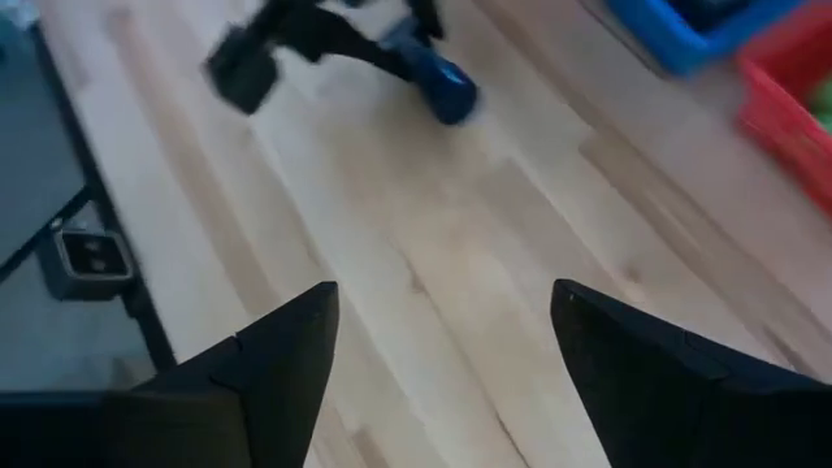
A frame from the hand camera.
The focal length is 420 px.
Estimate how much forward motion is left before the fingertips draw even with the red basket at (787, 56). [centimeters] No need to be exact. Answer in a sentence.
The along-axis distance from the fingertips to the red basket at (787, 56) works out to 10 centimeters.
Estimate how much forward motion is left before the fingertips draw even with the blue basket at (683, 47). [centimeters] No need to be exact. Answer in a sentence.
The along-axis distance from the fingertips to the blue basket at (683, 47) works out to 12 centimeters.
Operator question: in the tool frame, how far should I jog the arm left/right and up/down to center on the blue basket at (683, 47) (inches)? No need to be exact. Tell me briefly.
Move the gripper 5 inches right and 3 inches up.
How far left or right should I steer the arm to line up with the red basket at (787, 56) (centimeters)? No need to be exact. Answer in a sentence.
The side-to-side move that centers the gripper on the red basket at (787, 56) is 15 centimeters right.
